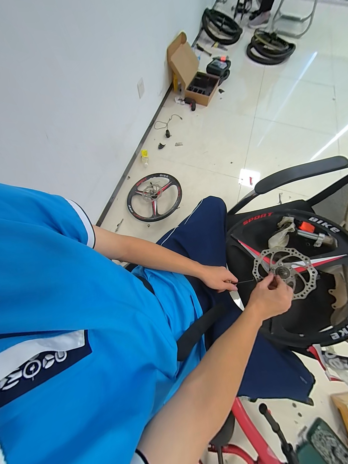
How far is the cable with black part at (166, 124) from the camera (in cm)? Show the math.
Endpoints: (181, 116), (166, 137)
Real size: about 25.6 cm
Size in the image = sqrt((181 - 166)^2 + (137 - 116)^2) = 26 px
Focal length: about 150 px
Distance from the camera = focal length * real size / size in the image = 150 * 25.6 / 26 = 147.7 cm
